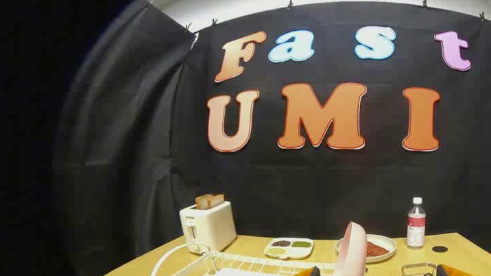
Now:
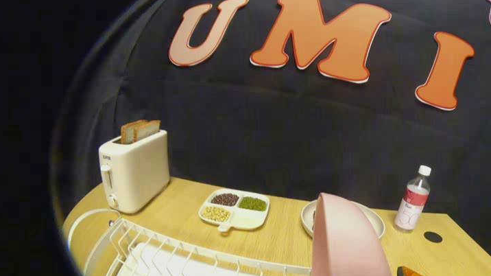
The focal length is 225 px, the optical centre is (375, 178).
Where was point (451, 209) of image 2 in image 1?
[460, 228]
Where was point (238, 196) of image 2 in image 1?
[290, 241]
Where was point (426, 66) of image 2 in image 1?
[405, 120]
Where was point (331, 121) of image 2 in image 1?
[347, 179]
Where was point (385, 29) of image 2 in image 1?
[365, 100]
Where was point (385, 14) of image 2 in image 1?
[361, 88]
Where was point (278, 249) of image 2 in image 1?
hidden
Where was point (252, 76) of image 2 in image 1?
[281, 156]
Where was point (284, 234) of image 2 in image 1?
[325, 257]
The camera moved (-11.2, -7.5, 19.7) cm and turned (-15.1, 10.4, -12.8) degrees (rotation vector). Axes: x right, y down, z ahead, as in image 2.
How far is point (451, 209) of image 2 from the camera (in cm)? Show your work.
In image 1: (460, 228)
Lens distortion: too large to triangulate
Depth by eye ≈ 81.4 cm
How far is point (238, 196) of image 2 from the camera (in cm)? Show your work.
In image 1: (290, 241)
Lens distortion: too large to triangulate
Depth by eye ≈ 50.6 cm
